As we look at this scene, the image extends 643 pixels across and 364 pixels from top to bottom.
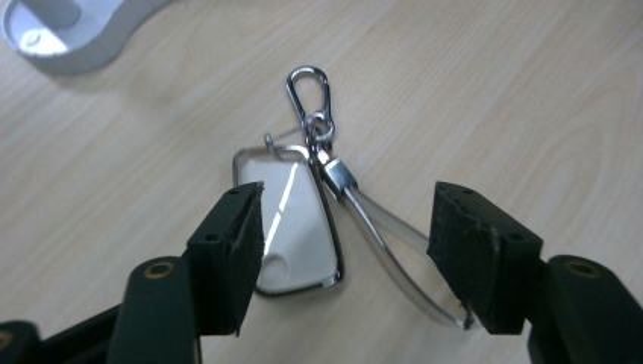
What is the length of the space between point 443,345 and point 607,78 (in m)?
0.172

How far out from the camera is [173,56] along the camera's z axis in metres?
0.183

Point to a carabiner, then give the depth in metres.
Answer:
(310,84), 0.178 metres

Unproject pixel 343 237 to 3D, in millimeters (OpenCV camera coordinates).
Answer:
(10, 25, 151)

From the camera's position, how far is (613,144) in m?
0.168

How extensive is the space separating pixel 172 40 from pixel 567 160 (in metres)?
0.222

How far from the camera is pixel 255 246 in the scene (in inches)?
3.70

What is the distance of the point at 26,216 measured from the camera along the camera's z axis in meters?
0.153

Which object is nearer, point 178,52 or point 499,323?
point 499,323

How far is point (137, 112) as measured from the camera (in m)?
0.171

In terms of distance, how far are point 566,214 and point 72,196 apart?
236 millimetres

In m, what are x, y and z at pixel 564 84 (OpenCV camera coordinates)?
(0.134, -0.054, 0.180)

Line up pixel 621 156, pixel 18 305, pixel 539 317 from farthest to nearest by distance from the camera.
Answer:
pixel 621 156, pixel 18 305, pixel 539 317

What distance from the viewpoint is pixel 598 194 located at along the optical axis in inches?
6.26

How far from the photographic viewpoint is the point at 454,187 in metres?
0.096

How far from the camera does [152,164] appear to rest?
0.532 feet

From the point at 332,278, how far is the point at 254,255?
0.166 ft
